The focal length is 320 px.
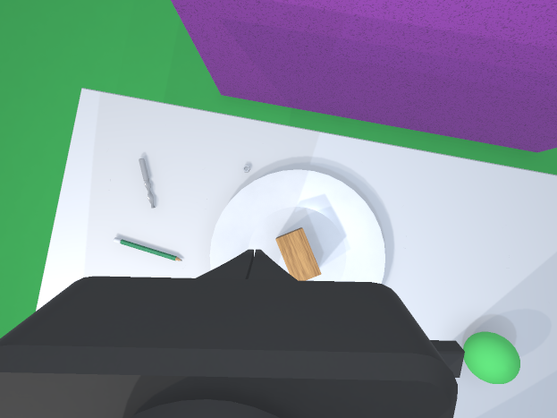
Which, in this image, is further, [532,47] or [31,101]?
[31,101]

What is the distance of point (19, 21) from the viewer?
1.388m

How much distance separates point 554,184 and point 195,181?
0.545m

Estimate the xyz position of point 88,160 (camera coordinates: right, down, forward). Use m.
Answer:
(-0.298, -0.076, 0.506)

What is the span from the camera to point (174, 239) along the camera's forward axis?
0.499 m

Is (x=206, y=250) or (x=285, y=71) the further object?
(x=285, y=71)

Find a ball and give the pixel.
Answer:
(492,357)

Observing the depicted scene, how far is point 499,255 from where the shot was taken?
1.593 feet

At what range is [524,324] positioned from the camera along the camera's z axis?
0.481 meters

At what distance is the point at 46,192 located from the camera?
1362 mm

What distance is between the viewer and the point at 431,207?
490 mm

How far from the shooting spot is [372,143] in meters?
0.496

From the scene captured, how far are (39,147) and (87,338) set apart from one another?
1660 mm

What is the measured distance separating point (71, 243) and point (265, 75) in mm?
816

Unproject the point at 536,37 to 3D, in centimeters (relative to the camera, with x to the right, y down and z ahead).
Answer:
(52.3, -34.8, 65.7)

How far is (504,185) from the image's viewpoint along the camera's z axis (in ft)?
1.603

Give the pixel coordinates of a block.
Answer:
(298,255)

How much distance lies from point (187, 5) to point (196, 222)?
0.588 metres

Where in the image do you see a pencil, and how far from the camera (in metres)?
(146, 249), 0.493 metres

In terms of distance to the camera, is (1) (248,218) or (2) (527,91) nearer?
(1) (248,218)

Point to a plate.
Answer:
(312, 209)
